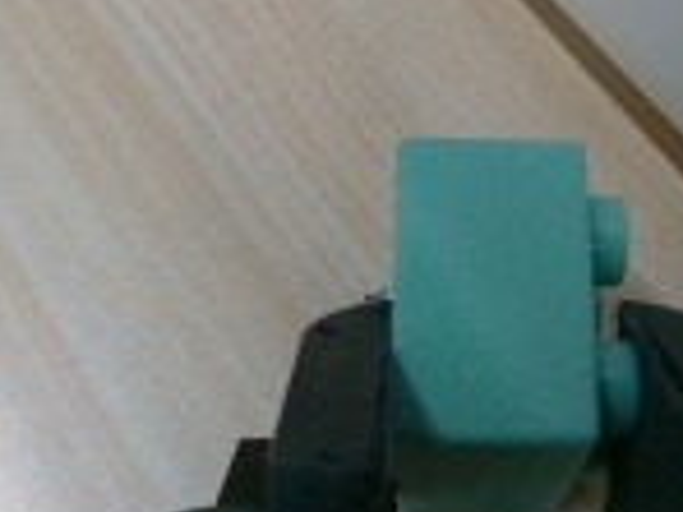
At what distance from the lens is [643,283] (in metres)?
0.13

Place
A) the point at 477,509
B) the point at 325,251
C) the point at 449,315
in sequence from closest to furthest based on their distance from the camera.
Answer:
the point at 449,315, the point at 477,509, the point at 325,251

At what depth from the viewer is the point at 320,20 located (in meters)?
0.15

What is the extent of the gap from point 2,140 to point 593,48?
0.278ft

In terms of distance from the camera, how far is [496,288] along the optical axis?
8.0 cm

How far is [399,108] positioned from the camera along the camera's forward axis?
0.466 feet

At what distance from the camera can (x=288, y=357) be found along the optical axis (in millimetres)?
127

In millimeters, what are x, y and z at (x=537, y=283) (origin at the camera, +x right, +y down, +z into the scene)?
(16, 2, 80)

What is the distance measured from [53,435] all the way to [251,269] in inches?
1.27

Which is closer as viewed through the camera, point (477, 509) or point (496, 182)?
point (496, 182)

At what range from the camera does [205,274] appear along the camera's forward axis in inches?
5.27

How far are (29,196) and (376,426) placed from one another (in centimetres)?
8.5

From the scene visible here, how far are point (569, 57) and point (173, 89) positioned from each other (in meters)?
0.06

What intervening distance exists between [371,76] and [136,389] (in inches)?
2.16

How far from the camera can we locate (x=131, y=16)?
15.4 centimetres

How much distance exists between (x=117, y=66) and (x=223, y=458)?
62 mm

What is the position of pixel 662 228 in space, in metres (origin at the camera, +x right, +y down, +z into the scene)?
(0.042, -0.004, 0.129)

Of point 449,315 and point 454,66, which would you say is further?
point 454,66

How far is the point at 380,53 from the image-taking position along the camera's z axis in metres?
0.15

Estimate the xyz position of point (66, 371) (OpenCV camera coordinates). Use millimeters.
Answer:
(-35, 15, 130)

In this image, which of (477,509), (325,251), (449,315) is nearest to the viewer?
(449,315)

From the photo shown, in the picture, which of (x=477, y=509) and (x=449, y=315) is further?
(x=477, y=509)

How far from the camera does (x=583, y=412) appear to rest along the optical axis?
3.02 inches
